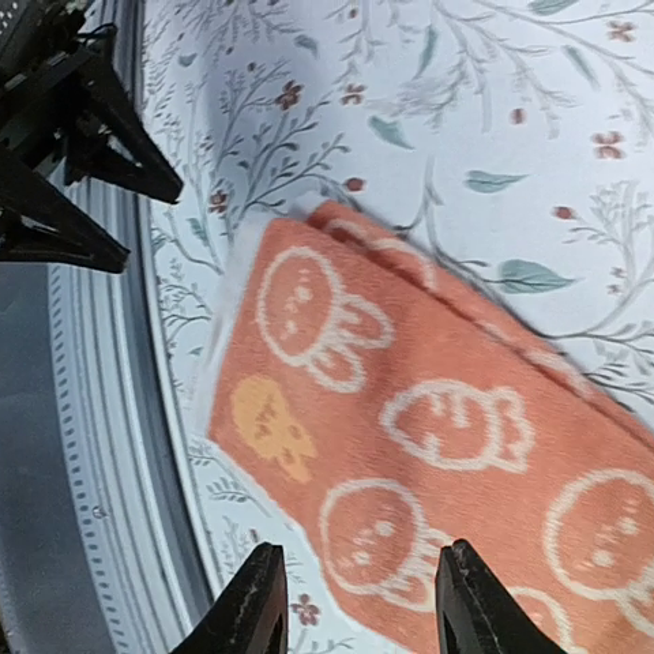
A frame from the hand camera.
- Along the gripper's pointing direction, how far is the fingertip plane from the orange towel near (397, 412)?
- Approximately 9 cm.
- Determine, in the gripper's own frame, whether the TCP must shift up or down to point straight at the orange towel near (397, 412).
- Down.
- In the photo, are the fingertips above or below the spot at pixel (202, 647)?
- Above.
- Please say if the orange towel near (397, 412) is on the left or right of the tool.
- Right.
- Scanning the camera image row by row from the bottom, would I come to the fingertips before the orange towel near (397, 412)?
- Yes.
